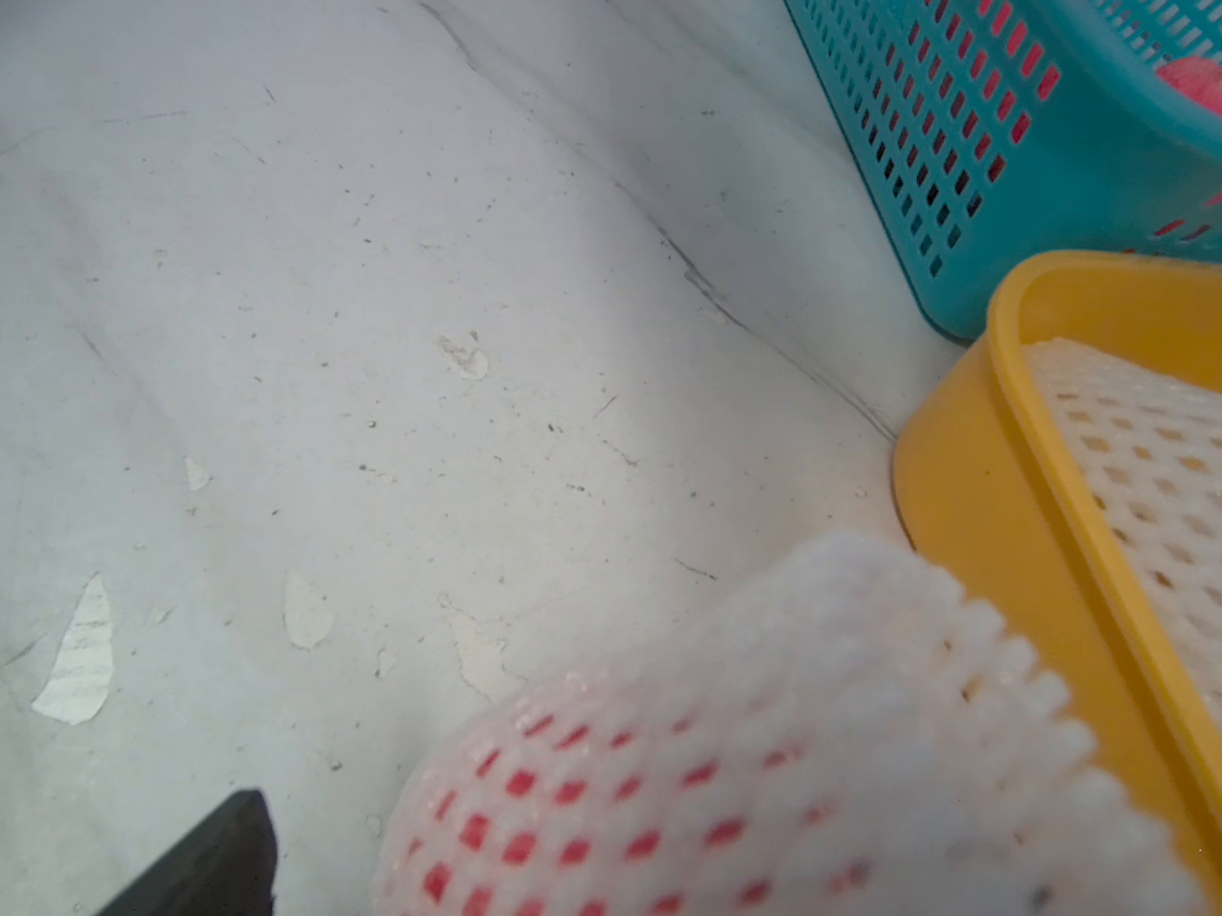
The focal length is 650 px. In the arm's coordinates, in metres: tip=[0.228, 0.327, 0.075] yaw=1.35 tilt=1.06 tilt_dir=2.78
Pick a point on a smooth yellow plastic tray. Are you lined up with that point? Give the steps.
Smooth yellow plastic tray: at (993, 495)
Where the gripper would land if it went straight down: (508, 848)
Gap right in the image ≈ 0.110 m
Gap up in the image ≈ 0.072 m
Image right, in the arm's axes = (cos(yaw), sin(yaw)) = (cos(1.35), sin(1.35)) = (0.219, 0.976)
Image up, in the arm's axes = (-sin(yaw), cos(yaw)) = (-0.976, 0.219)
Move = gap right × image right + gap up × image up = 0.110 × (0.219, 0.976) + 0.072 × (-0.976, 0.219) = (-0.046, 0.123) m
Target = tip + move = (0.228, 0.327) + (-0.046, 0.123) = (0.182, 0.450) m
Length of the move = √((-0.046)² + 0.123²) = 0.131 m
Lined up (within 0.02 m)? 0.131 ≥ 0.02, so no
